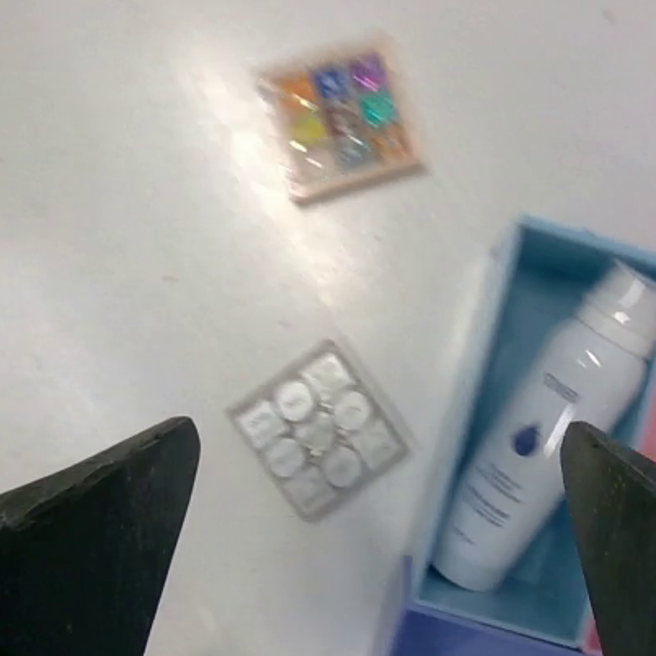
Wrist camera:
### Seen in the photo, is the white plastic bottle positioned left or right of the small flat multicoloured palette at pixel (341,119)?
Right.

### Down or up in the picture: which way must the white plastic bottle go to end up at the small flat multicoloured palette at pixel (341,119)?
Up.

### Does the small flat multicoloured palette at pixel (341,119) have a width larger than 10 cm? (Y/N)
N.

